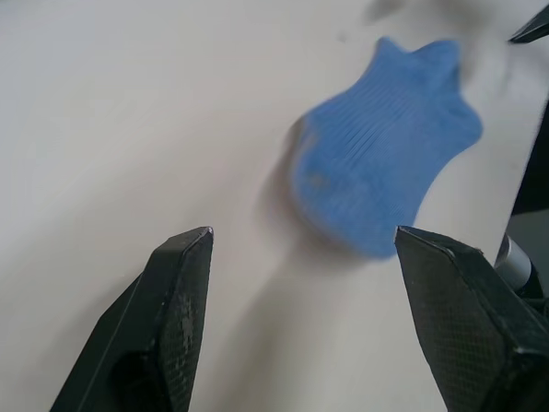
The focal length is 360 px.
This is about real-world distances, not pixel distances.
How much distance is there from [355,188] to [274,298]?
0.07 meters

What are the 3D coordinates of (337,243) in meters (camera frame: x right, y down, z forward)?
(0.028, 0.017, 0.165)

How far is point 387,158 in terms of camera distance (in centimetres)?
19.8

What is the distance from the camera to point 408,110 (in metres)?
0.23

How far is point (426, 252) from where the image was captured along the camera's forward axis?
0.265 ft

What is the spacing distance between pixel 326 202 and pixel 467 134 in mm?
147

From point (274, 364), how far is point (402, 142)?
0.472 feet

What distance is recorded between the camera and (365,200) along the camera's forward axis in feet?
0.57

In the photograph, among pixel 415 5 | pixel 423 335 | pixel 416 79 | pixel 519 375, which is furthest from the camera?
pixel 415 5

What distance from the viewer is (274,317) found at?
0.14 metres

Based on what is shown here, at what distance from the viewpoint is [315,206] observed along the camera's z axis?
0.16 meters

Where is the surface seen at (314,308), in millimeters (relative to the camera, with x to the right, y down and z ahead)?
(16, 41, 147)

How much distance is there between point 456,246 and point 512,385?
27mm

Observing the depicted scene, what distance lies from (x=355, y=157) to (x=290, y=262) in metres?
0.07

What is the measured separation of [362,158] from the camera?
0.624 feet

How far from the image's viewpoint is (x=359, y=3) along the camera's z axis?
287 millimetres

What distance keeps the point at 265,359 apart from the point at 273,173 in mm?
81

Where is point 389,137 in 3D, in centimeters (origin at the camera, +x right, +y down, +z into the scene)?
(6.6, -3.9, 20.9)

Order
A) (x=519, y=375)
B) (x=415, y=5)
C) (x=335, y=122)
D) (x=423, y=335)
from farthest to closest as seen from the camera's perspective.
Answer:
(x=415, y=5) → (x=335, y=122) → (x=423, y=335) → (x=519, y=375)

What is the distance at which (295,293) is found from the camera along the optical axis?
14.7cm

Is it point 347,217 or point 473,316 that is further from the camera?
point 347,217

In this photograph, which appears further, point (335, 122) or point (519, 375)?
point (335, 122)
